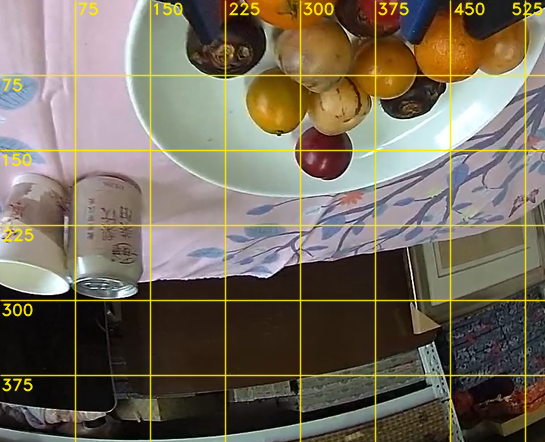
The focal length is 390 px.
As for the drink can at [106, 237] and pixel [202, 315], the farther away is pixel [202, 315].
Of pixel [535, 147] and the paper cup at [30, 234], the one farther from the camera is pixel [535, 147].
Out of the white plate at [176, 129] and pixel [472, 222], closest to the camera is the white plate at [176, 129].
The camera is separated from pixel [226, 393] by 111.5cm.
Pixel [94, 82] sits 21.5cm from the camera.
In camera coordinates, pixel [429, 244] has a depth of 114.7cm.
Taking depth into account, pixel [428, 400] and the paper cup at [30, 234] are 116.4cm apart.
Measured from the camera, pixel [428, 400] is 105.7cm away.
